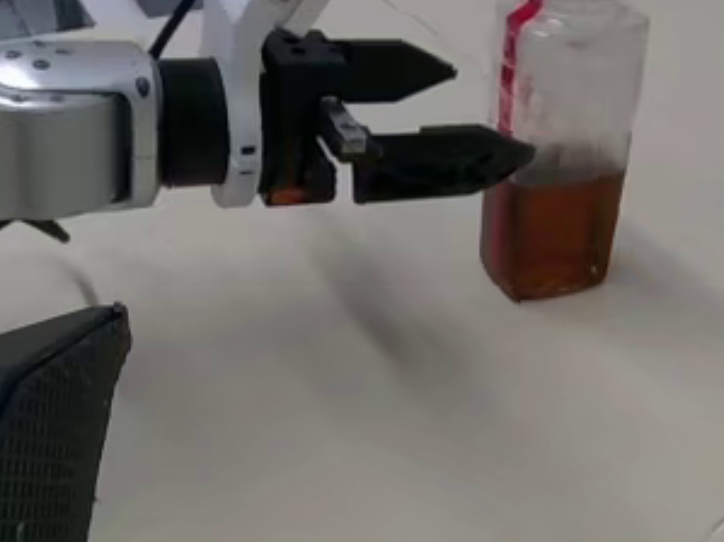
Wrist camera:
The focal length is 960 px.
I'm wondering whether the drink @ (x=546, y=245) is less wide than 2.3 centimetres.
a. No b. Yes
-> a. No
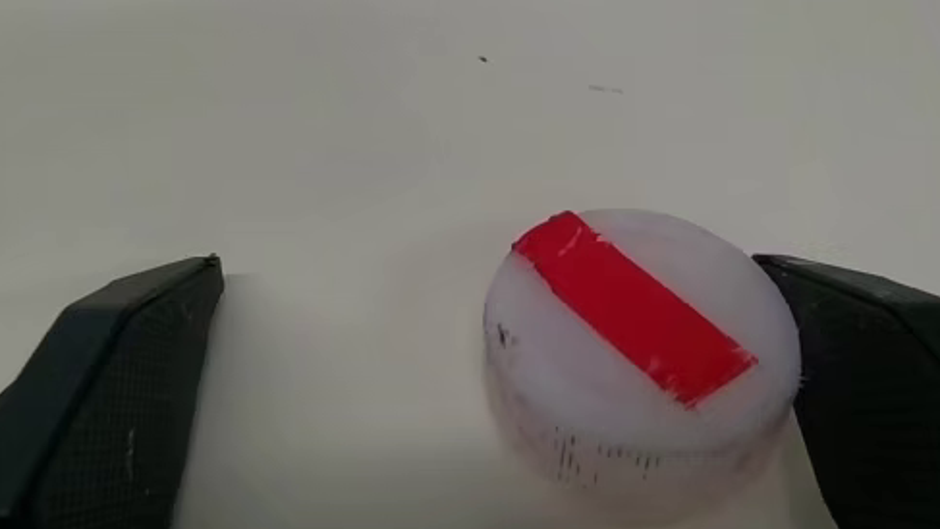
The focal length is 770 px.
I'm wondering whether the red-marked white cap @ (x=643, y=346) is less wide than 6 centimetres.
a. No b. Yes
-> b. Yes
